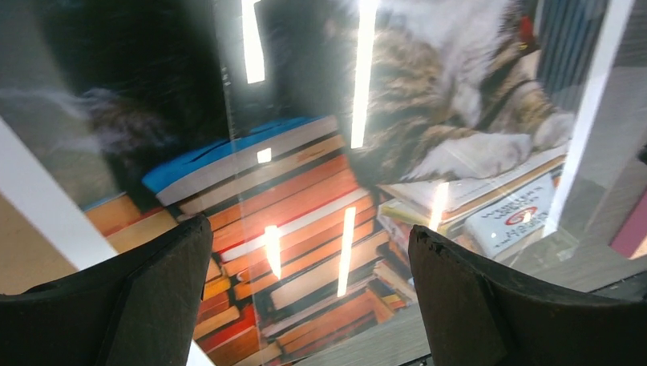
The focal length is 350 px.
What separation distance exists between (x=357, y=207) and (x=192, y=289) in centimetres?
9.5

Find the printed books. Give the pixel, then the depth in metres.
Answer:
(299,194), 0.168 metres

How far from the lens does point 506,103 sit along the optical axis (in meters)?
0.187

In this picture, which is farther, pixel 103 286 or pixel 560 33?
pixel 560 33

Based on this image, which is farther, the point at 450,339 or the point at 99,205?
the point at 99,205

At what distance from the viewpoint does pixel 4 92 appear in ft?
0.345

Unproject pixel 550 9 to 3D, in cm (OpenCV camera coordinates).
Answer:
(10.8, -8.3, 16.5)

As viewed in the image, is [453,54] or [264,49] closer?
[264,49]

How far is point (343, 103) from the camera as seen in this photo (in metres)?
0.151

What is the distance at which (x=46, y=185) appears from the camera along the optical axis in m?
0.123

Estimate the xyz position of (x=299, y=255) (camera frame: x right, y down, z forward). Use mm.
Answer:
(-13, 40, 190)

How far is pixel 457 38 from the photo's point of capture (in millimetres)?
154

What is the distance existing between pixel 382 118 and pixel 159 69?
96 mm

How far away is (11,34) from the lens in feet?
0.325

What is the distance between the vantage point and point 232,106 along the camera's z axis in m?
0.134

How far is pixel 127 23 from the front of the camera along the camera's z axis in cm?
10.8

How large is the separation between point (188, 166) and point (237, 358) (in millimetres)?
144

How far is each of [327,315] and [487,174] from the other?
13.7cm
